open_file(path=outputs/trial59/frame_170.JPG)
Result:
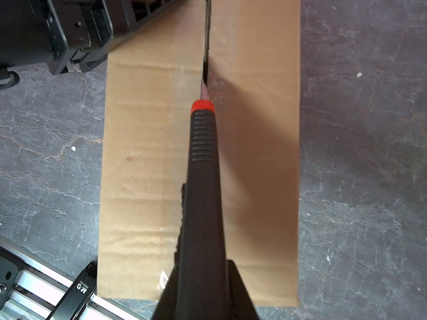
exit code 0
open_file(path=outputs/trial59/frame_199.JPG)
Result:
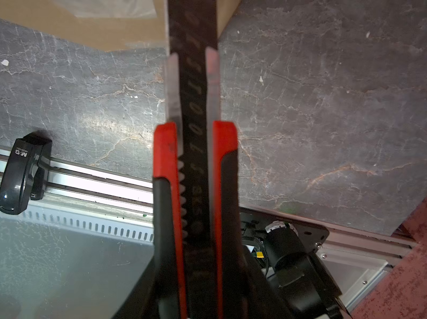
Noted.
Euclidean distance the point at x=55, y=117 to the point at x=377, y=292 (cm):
74.1
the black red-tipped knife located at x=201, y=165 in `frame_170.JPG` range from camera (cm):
8.3
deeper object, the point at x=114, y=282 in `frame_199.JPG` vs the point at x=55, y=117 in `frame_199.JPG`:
point at x=114, y=282 in `frame_199.JPG`
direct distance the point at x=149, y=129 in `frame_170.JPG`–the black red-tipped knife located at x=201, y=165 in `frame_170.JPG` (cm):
7.1
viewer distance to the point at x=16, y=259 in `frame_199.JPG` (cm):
31.9
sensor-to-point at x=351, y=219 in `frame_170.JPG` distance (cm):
31.3
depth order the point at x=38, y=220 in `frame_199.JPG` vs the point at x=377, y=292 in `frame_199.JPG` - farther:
point at x=377, y=292 in `frame_199.JPG`
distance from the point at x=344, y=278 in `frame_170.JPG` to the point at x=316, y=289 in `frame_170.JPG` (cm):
4.1
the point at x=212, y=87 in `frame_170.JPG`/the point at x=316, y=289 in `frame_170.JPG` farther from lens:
point at x=316, y=289 in `frame_170.JPG`
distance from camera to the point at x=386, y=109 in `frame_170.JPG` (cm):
31.6
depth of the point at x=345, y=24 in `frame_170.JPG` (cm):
31.5
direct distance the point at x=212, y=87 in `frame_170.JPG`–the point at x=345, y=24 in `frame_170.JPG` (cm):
29.2
